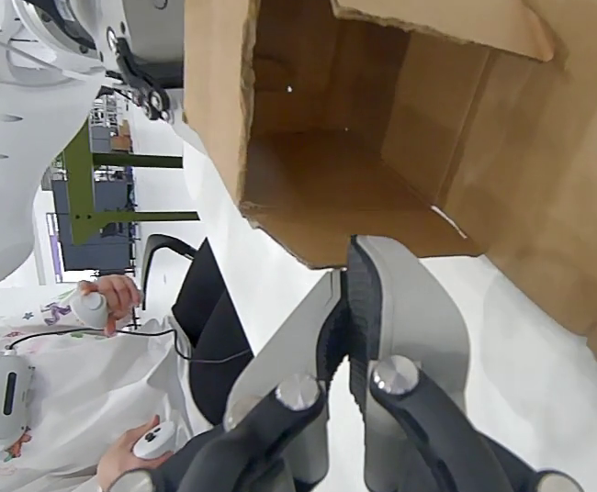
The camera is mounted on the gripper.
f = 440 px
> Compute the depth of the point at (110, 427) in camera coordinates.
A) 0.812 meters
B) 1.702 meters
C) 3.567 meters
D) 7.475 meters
A) 0.812 meters
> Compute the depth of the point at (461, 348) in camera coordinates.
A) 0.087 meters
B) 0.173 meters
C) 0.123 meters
A) 0.087 meters
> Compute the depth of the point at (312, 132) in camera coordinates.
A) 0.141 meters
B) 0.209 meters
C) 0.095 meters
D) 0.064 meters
B) 0.209 meters
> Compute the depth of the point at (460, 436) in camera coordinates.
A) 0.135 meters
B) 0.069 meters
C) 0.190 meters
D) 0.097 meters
B) 0.069 meters
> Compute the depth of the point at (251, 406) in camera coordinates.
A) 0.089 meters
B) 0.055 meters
A) 0.089 meters
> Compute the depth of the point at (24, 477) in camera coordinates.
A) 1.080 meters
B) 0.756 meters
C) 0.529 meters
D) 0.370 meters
B) 0.756 meters
